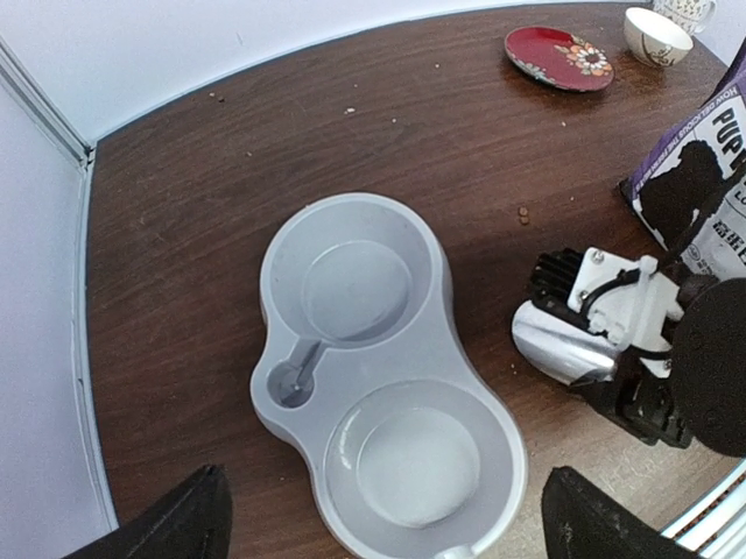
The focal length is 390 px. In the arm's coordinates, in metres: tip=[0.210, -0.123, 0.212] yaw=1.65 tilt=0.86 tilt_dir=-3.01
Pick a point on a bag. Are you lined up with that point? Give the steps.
Bag: at (688, 189)
Where the gripper would land if it went straight down: (403, 473)
Error right in the image ≈ 0.239 m
Error up in the image ≈ 0.189 m
Image right, in the arm's axes = (cos(yaw), sin(yaw)) = (cos(1.65), sin(1.65)) = (-0.079, 0.997)
Image up, in the arm's axes = (-sin(yaw), cos(yaw)) = (-0.997, -0.079)
Move = error right × image right + error up × image up = 0.239 × (-0.079, 0.997) + 0.189 × (-0.997, -0.079) = (-0.207, 0.223) m
Target = tip + move = (0.210, -0.123) + (-0.207, 0.223) = (0.003, 0.100) m
Length of the move = √((-0.207)² + 0.223²) = 0.304 m
Lined up (within 0.02 m)? 0.304 ≥ 0.02, so no
